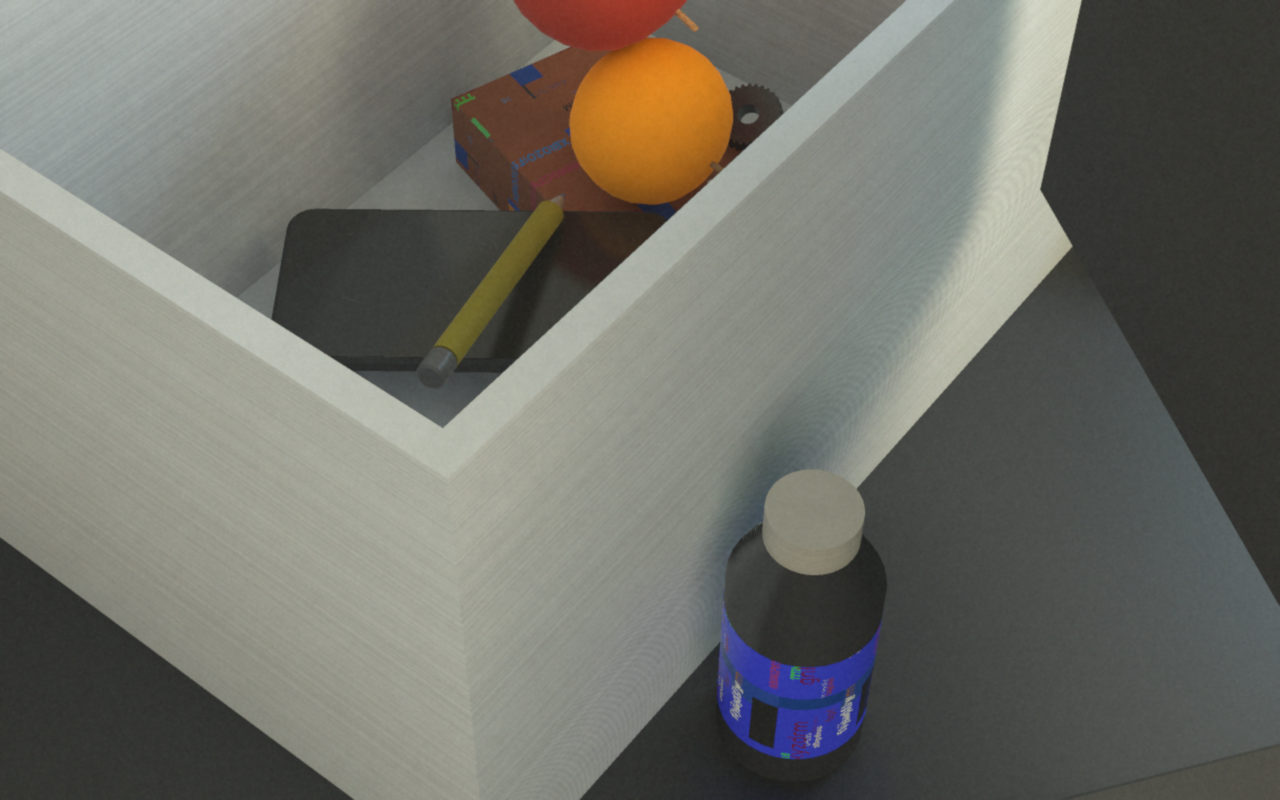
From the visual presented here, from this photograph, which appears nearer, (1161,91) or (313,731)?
(1161,91)

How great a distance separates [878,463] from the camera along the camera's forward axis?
77.7cm

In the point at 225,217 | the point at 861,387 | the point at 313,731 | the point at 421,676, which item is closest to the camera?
the point at 421,676

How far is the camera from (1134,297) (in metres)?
0.644

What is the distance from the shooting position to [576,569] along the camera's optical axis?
0.585 metres

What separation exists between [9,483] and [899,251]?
313 millimetres

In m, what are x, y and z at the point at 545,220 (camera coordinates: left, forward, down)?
(0.036, 0.776, -0.068)

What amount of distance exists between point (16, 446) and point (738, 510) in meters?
0.238

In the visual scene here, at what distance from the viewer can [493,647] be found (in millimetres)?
564

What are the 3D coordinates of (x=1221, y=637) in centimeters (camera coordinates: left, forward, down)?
(-20.6, 72.8, 8.4)

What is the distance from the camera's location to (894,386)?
0.746 meters

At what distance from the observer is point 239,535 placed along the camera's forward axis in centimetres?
60.0

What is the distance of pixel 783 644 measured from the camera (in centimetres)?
62.8

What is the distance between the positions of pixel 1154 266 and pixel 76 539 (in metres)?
0.366

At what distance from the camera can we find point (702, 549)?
26.11 inches

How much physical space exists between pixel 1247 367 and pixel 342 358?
33.5 cm

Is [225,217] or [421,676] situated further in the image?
[225,217]
